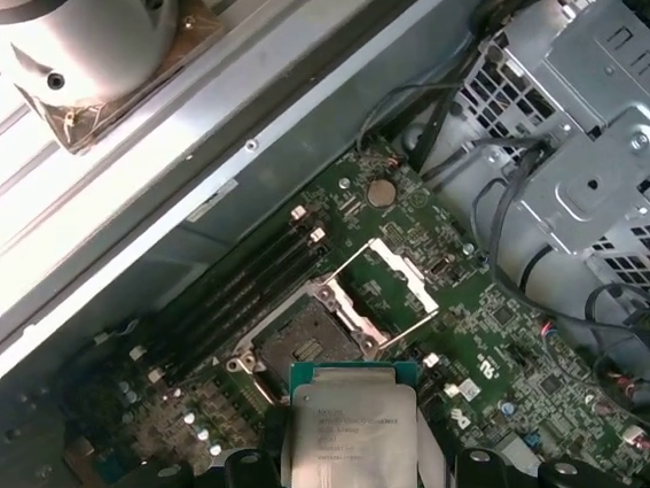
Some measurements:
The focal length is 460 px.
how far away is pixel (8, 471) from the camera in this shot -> 9 inches
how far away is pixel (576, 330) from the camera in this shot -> 13 inches
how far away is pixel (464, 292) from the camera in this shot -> 13 inches
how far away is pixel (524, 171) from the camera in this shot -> 10 inches
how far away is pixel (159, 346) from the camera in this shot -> 13 inches
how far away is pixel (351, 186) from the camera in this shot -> 13 inches
